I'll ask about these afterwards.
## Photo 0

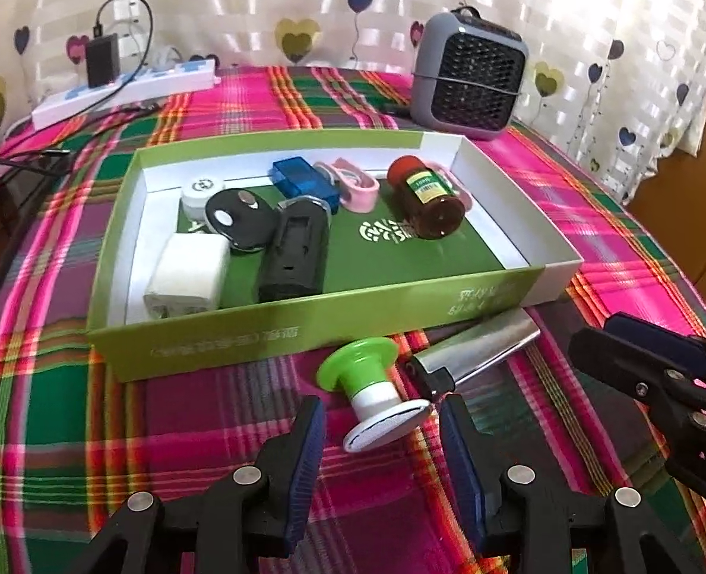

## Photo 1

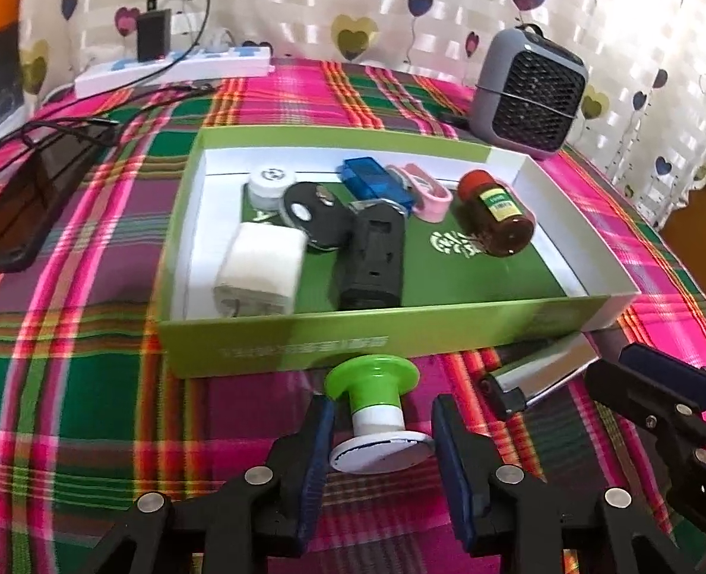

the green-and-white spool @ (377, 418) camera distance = 4.2 inches.
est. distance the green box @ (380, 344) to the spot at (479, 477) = 2.7 inches.
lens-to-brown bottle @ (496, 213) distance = 7.7 inches.
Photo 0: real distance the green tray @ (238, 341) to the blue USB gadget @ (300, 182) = 4.7 inches.
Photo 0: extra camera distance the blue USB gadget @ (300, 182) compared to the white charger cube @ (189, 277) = 2.8 inches.
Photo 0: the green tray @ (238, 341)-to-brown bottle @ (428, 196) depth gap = 2.7 inches.
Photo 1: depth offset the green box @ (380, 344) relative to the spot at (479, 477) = 2.5 inches.
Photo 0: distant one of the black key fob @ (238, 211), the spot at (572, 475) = The black key fob @ (238, 211).
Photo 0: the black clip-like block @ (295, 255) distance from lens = 6.4 inches.
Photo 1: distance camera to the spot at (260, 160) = 8.6 inches.
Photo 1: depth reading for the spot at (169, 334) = 4.2 inches.
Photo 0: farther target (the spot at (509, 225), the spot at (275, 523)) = The spot at (509, 225).
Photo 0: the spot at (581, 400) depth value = 6.1 inches.
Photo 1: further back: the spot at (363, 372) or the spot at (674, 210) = The spot at (674, 210).
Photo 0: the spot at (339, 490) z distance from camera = 4.6 inches.
